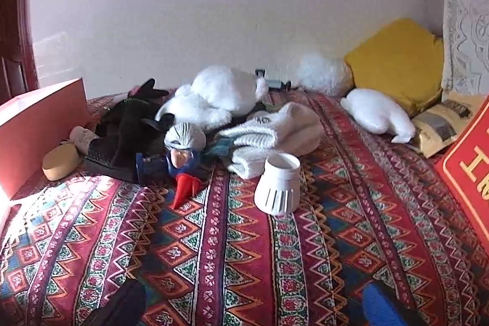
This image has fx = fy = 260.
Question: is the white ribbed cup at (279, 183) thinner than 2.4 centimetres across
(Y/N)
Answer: N.

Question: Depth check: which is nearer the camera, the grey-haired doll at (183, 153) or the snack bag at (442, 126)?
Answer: The grey-haired doll.

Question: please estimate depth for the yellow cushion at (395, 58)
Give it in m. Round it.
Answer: Approx. 0.62 metres.

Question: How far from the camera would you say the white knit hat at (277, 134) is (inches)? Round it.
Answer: Approx. 14 inches.

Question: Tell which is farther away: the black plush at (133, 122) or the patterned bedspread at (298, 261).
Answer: The black plush.

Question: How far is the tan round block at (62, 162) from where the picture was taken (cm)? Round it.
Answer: Approx. 36 centimetres.

